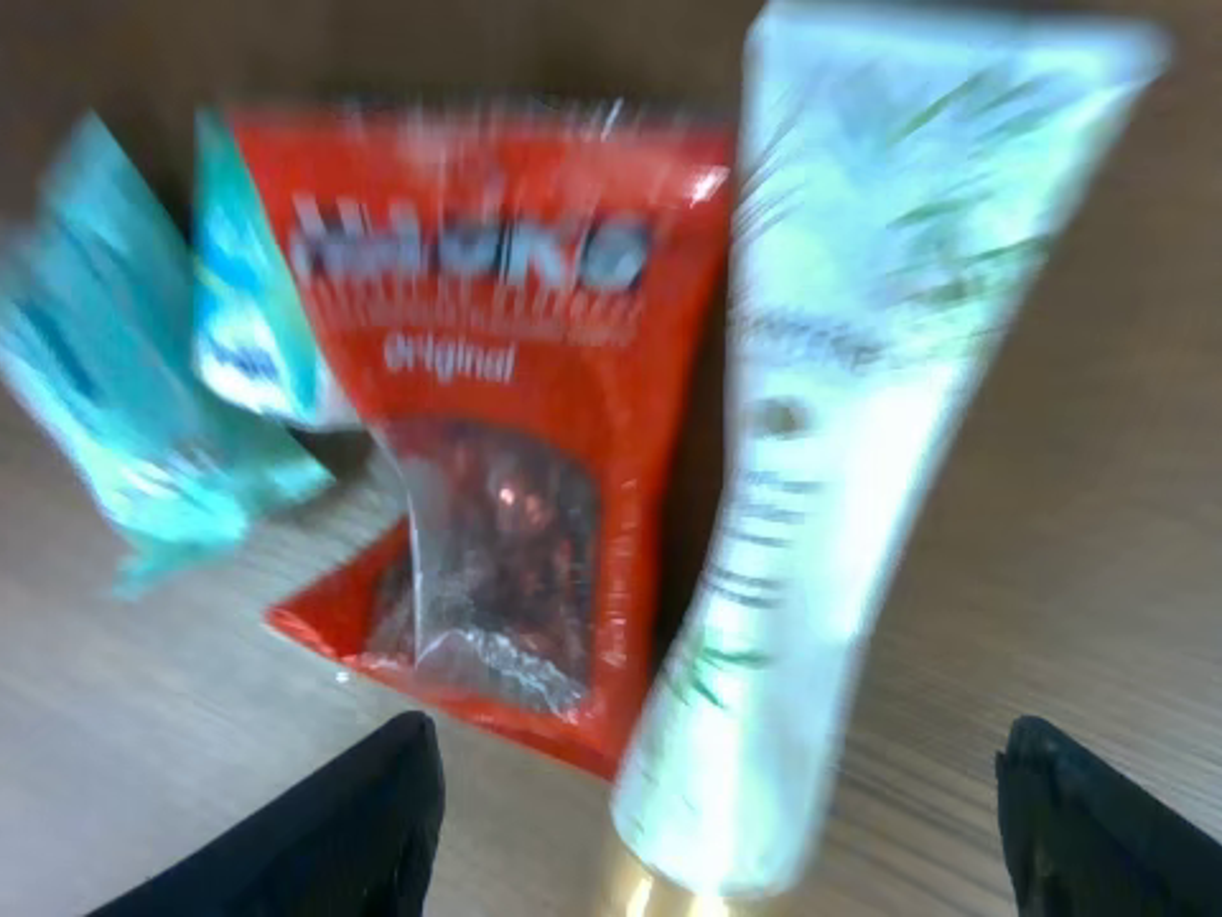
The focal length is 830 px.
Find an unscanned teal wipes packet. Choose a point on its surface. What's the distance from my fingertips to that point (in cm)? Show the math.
Where the fingertips would meet: at (713, 759), depth ≈ 9.5 cm
Unscanned teal wipes packet: at (70, 294), depth ≈ 24.0 cm
Forward = object depth − fingertip depth = 24.0 − 9.5 = 14.5 cm
Right of the fingertips ≈ -18.9 cm
Down from the fingertips ≈ -8.2 cm
Distance = √(forward² + right² + down²) = √(14.5² + (-18.9)² + (-8.2)²) = 25.2 cm
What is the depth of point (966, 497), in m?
0.196
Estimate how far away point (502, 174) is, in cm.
19.9
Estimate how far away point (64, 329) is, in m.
0.236
